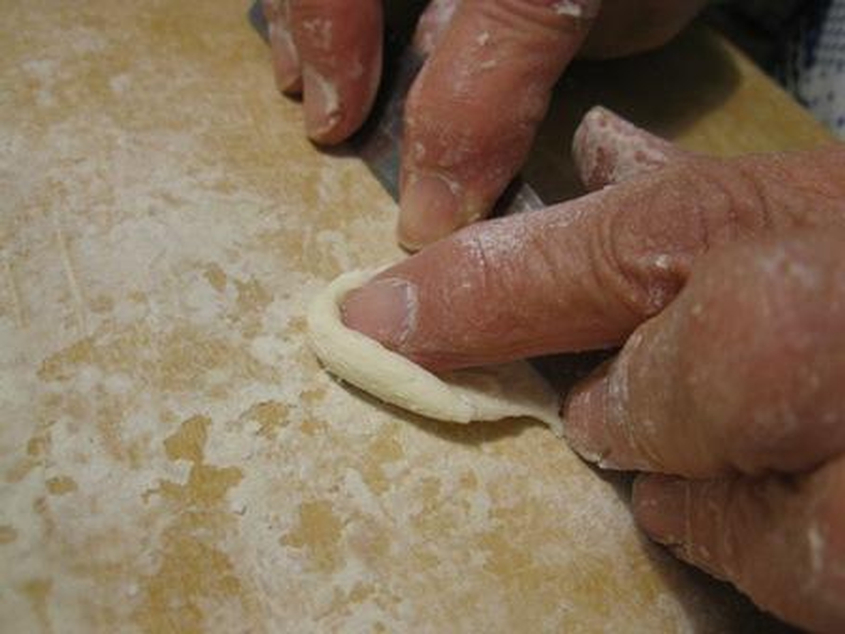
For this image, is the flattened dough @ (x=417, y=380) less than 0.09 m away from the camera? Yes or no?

no

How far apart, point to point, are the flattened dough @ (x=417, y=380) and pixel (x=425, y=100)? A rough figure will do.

around 0.06 m

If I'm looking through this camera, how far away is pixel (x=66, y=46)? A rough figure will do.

around 0.27 m

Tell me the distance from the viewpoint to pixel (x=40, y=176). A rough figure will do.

around 0.25 m

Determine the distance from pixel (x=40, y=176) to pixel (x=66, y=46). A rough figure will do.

around 0.04 m

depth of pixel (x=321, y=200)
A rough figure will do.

around 0.26 m

